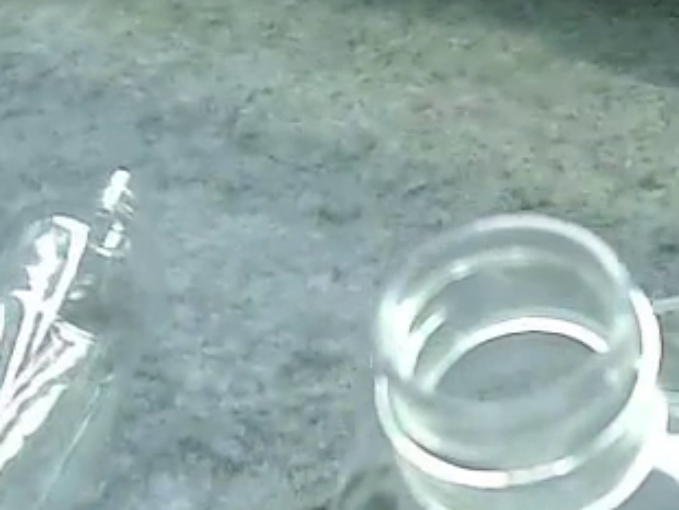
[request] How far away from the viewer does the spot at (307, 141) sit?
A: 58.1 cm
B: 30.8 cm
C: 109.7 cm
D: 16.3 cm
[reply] B: 30.8 cm
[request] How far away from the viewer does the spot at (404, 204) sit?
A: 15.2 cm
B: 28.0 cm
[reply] B: 28.0 cm
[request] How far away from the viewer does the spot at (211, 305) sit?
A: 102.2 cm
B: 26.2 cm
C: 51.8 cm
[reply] B: 26.2 cm
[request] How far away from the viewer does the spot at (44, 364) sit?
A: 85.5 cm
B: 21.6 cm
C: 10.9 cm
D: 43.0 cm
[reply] B: 21.6 cm
